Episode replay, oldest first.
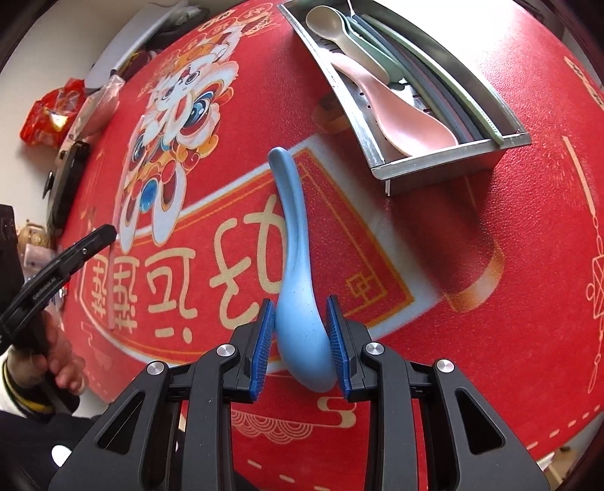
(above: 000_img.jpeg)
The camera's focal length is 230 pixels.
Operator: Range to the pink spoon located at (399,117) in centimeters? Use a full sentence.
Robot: The distance between the lens and the pink spoon located at (399,117) is 11.7 cm.
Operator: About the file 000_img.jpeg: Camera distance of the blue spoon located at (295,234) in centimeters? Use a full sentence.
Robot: The blue spoon located at (295,234) has a depth from the camera of 13.5 cm.
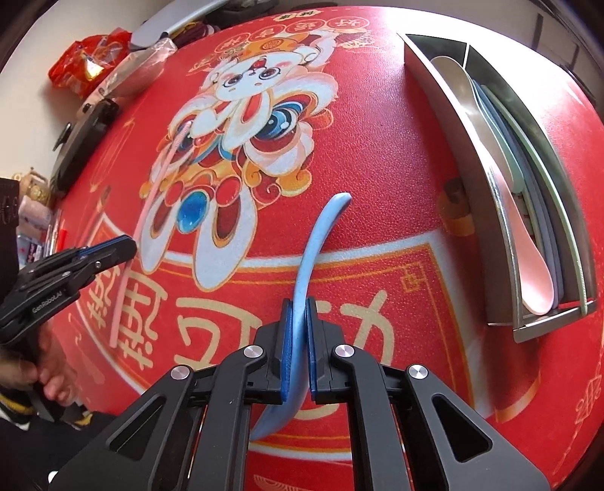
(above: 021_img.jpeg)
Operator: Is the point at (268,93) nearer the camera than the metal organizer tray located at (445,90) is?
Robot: nope
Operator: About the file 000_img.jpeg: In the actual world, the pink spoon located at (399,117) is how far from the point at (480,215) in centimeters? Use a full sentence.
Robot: The pink spoon located at (399,117) and the point at (480,215) are 7.6 cm apart.
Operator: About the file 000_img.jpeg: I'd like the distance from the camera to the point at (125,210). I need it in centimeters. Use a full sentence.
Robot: The point at (125,210) sits 23.0 cm from the camera.
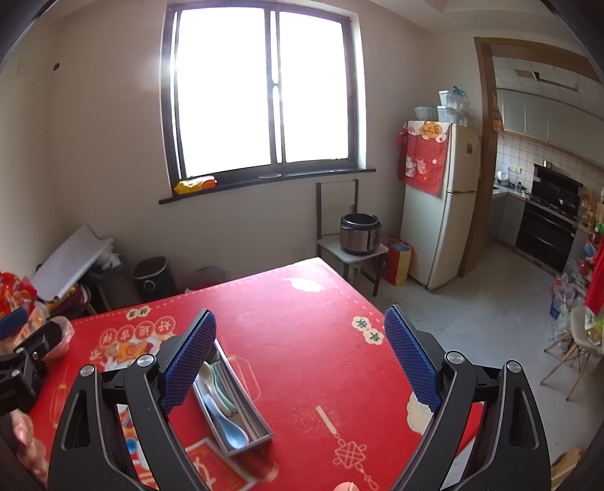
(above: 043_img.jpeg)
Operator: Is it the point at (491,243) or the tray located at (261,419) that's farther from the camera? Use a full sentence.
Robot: Of the point at (491,243) and the tray located at (261,419), the more distant from the viewpoint is the point at (491,243).
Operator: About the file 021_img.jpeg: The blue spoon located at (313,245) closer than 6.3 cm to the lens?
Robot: nope
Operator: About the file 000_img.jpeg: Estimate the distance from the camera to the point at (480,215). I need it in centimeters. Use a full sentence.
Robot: The scene depth at the point at (480,215) is 10.4 cm.
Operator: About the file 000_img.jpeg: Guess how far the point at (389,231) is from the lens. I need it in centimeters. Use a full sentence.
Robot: The camera sees the point at (389,231) at a depth of 12.3 cm.
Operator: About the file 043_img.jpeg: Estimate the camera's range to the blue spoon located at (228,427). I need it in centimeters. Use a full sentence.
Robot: Relative to the camera, the blue spoon located at (228,427) sits at a depth of 32.9 cm.
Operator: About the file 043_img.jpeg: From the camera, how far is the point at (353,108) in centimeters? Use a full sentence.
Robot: Looking through the camera, the point at (353,108) is about 158.0 cm away.
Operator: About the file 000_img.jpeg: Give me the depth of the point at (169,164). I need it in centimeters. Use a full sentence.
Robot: The point at (169,164) lies at roughly 20.7 cm from the camera.
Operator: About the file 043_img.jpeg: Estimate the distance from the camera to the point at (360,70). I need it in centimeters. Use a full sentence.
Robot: The depth of the point at (360,70) is 136.2 cm.
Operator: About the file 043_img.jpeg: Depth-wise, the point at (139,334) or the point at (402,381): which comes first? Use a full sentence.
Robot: Out of the point at (139,334) and the point at (402,381), closest to the camera is the point at (402,381).
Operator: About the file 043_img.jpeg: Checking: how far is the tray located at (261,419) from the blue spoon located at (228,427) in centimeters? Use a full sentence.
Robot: The Euclidean distance from the tray located at (261,419) to the blue spoon located at (228,427) measures 6.9 cm.
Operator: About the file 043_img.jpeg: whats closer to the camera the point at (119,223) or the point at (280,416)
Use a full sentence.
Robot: Looking at the point at (119,223) and the point at (280,416), what sits nearer the lens is the point at (280,416).
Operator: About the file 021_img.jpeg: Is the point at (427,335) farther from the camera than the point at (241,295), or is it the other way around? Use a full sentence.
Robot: Of the point at (427,335) and the point at (241,295), the camera is farther from the point at (241,295).
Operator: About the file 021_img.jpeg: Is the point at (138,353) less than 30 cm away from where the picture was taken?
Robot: yep
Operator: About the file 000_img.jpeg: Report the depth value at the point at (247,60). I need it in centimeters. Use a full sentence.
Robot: The z-distance from the camera to the point at (247,60) is 20.2 cm.
